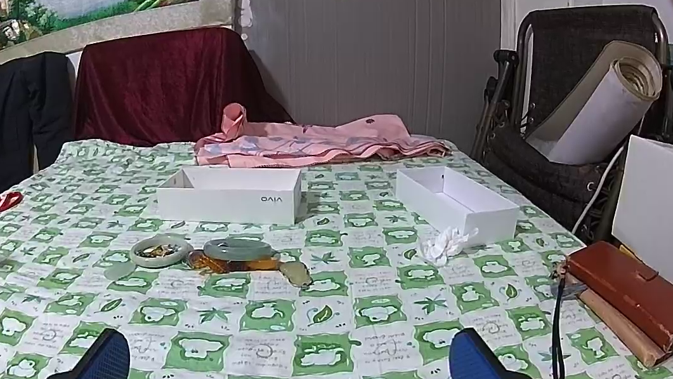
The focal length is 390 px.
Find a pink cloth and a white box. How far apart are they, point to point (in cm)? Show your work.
Pink cloth: pixel (276, 153), depth ≈ 73.3 cm
White box: pixel (424, 194), depth ≈ 49.6 cm
Difference in the image plane ≈ 22.5 cm
Depth difference = 73.3 - 49.6 = 23.7 cm
Straight-line distance = sqrt(difference in the image plane^2 + depth difference^2) = sqrt(22.5^2 + 23.7^2) = 32.7 cm
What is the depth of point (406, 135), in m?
1.00
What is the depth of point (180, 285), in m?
0.37
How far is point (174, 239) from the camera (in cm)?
45.0
